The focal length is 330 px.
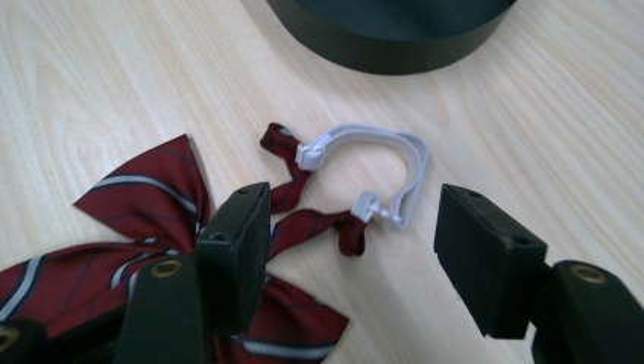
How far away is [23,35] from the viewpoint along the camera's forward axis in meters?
0.18

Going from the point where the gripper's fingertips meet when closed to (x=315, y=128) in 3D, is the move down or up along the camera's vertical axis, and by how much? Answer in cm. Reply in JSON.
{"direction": "up", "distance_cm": 3.5}

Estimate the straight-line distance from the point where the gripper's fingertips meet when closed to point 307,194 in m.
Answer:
0.05

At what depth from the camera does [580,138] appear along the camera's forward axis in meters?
0.17

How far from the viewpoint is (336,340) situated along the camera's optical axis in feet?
0.47

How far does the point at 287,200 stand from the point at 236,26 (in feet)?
0.35

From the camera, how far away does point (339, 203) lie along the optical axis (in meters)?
0.16

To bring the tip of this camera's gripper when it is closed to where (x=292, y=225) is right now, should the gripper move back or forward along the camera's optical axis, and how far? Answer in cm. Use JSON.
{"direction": "forward", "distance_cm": 3.7}

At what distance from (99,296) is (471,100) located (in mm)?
207

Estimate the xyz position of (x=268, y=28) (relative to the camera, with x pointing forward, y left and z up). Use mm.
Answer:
(186, 30, 87)

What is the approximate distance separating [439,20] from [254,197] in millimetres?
161

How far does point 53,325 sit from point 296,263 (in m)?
0.11

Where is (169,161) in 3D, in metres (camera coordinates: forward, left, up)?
(0.162, 0.075, 0.010)

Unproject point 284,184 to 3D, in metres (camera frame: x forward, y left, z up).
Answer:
(0.153, 0.017, -0.001)

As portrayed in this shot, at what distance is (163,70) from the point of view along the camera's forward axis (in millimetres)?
179

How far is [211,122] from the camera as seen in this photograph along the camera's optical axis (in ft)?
0.57

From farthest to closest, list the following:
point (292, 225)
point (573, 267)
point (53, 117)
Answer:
1. point (53, 117)
2. point (292, 225)
3. point (573, 267)

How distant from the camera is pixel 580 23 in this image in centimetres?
19.0

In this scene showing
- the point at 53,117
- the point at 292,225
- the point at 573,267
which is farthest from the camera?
the point at 53,117

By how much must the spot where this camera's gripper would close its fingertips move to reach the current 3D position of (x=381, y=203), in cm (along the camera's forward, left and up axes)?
(5.2, -2.1, -0.5)

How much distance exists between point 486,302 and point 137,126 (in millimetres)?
174

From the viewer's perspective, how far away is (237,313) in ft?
0.23

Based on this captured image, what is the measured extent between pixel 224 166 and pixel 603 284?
14.9 cm

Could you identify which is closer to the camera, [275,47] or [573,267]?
[573,267]

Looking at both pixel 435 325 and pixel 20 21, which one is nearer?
pixel 435 325

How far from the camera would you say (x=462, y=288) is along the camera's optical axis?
0.284 ft

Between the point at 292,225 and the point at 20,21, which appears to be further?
the point at 20,21
